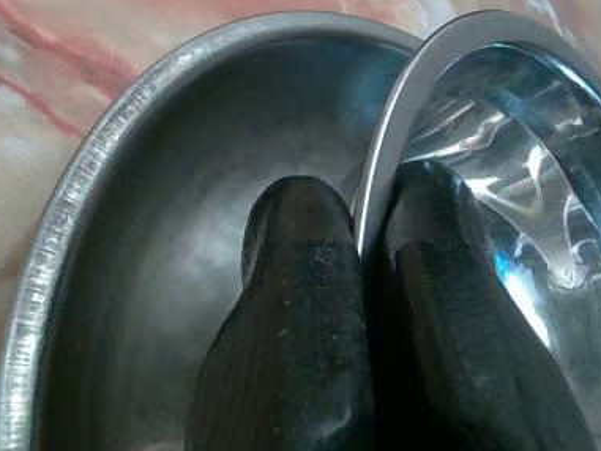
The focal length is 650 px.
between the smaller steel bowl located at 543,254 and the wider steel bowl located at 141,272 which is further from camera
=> the smaller steel bowl
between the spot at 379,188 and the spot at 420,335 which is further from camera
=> the spot at 379,188
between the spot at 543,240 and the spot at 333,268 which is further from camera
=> the spot at 543,240
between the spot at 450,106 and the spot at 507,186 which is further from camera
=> the spot at 507,186
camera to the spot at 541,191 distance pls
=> 7.2 inches
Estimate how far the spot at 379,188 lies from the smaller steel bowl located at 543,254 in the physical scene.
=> 4.6 inches
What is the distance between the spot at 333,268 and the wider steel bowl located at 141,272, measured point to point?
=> 2.8 inches
